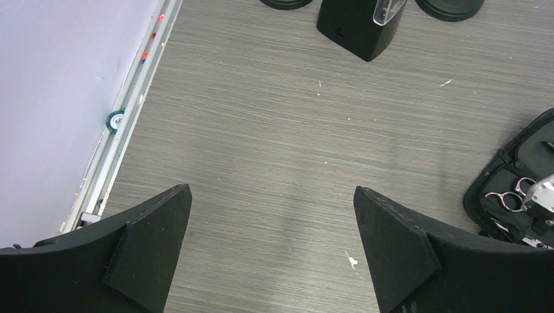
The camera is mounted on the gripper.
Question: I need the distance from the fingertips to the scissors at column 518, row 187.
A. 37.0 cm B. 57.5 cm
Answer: A.

